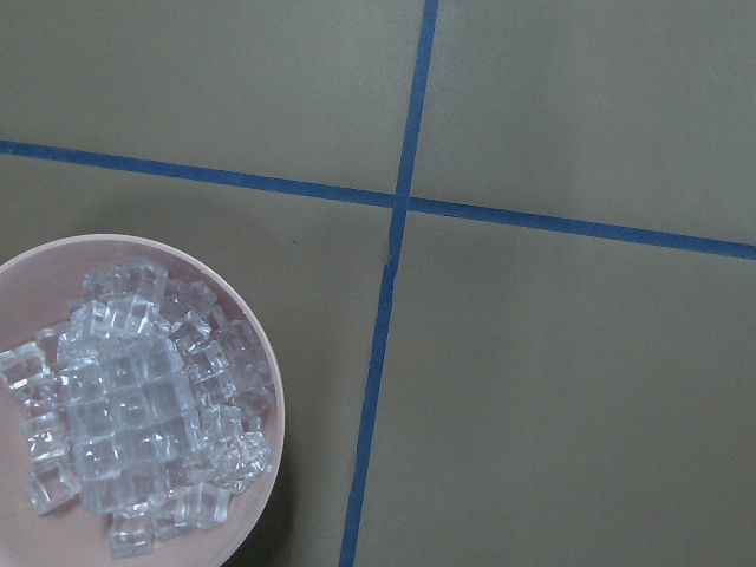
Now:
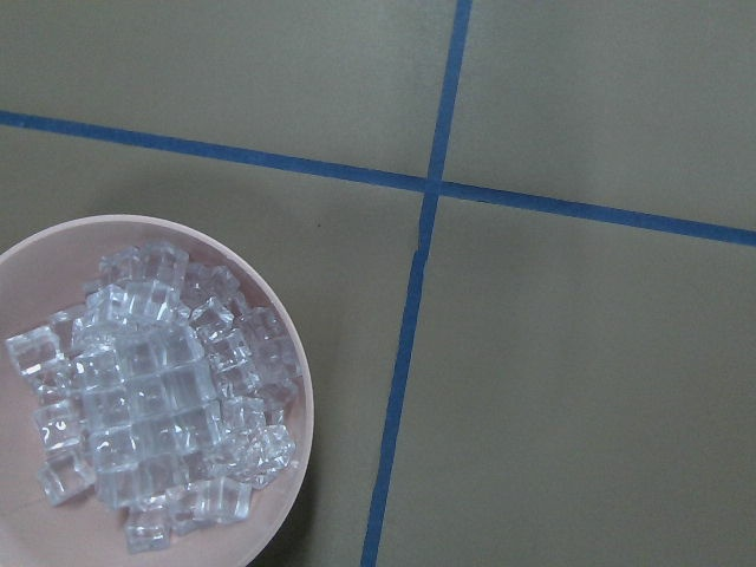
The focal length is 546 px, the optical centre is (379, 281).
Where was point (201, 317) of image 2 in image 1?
[179, 330]
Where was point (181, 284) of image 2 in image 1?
[160, 299]
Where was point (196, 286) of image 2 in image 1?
[175, 301]
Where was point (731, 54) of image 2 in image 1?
[678, 74]
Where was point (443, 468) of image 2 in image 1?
[416, 471]
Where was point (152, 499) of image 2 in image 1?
[135, 506]
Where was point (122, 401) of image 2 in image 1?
[105, 412]
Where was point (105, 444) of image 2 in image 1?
[89, 454]
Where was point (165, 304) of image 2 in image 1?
[146, 318]
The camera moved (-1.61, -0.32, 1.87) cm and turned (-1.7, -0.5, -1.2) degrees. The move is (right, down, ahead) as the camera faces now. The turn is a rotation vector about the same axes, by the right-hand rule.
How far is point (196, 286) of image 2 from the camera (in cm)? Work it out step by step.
Match in image 1: (175, 301)
Lens distortion: small
Without the rotation = (175, 301) rotated by (1.7, 0.5, 1.2) degrees = (180, 281)
Shift in x = 180 - 196 = -16 px
Pixels from centre = 180 - 379 = -199 px
Depth = (focal length * move right - pixels from centre * move ahead) / shift = (546 * (-1.61) - (-199) * 1.87) / (-16) = (-879.06 - (-372.13)) / (-16) = -506.93 / (-16) = 31.7 cm
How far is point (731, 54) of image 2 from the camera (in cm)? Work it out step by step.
Match in image 1: (678, 74)
Lens distortion: small
Without the rotation = (678, 74) rotated by (1.7, 0.5, 1.2) degrees = (692, 61)
Shift in x = 692 - 731 = -39 px
Pixels from centre = 692 - 379 = 313 px
Depth = (focal length * move right - pixels from centre * move ahead) / shift = (546 * (-1.61) - 313 * 1.87) / (-39) = (-879.06 - 585.31) / (-39) = -1464.37 / (-39) = 37.5 cm
